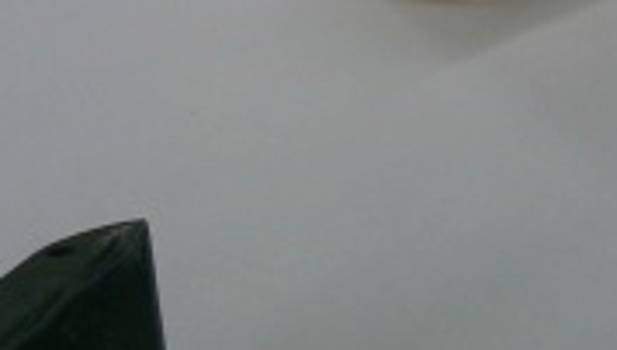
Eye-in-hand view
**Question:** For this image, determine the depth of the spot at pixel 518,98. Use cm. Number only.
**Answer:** 25.4

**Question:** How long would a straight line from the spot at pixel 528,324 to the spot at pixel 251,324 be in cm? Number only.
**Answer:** 7.4

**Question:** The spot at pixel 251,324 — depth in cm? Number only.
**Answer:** 20.6

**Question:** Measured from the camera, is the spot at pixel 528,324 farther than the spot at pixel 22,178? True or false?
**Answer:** False.

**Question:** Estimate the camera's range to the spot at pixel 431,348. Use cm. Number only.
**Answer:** 18.9

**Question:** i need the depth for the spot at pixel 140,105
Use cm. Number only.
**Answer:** 28.7

